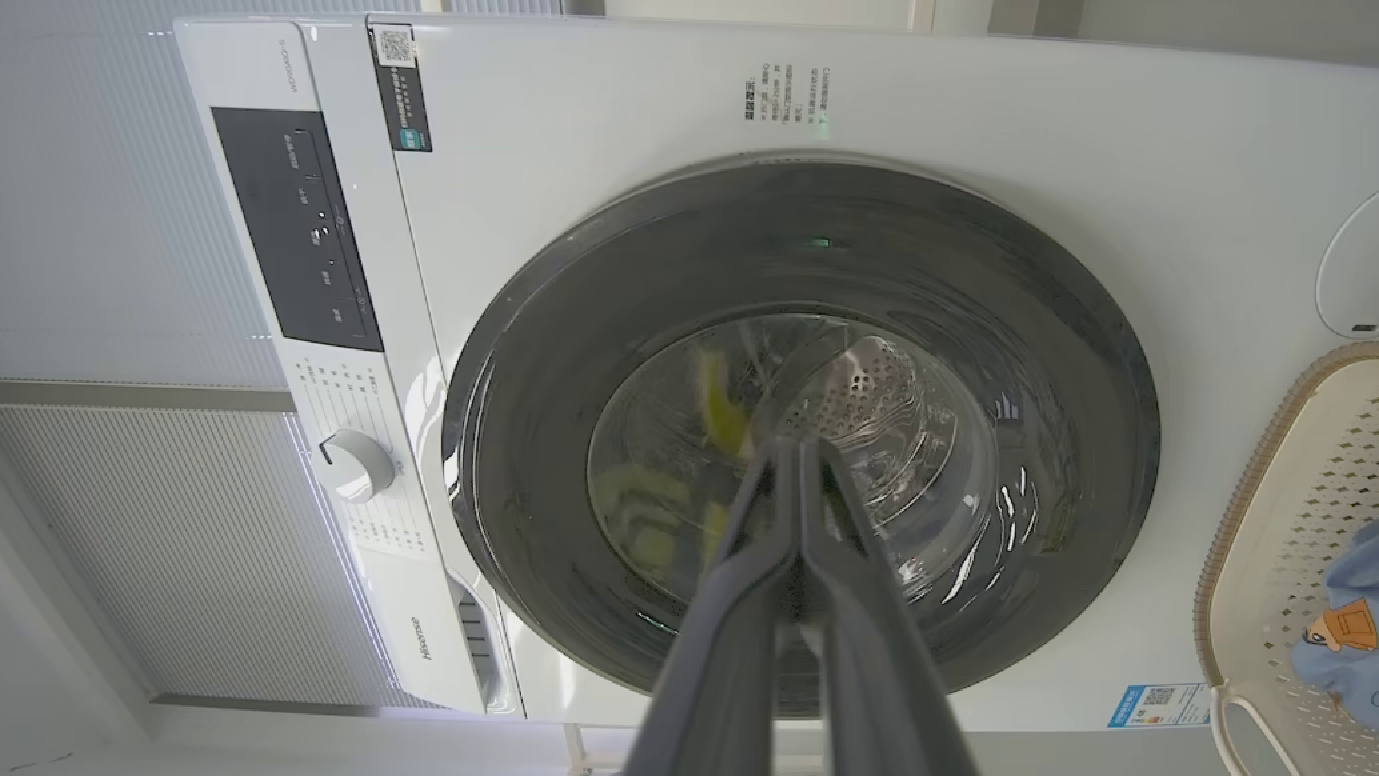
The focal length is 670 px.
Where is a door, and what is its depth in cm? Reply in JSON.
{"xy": [794, 230], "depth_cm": 33.4}
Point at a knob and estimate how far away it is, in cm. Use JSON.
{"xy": [356, 466], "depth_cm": 44.4}
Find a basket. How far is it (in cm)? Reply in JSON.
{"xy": [1312, 496], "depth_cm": 43.8}
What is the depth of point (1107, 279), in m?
0.40
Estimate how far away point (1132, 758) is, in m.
0.78
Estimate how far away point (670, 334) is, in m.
0.39
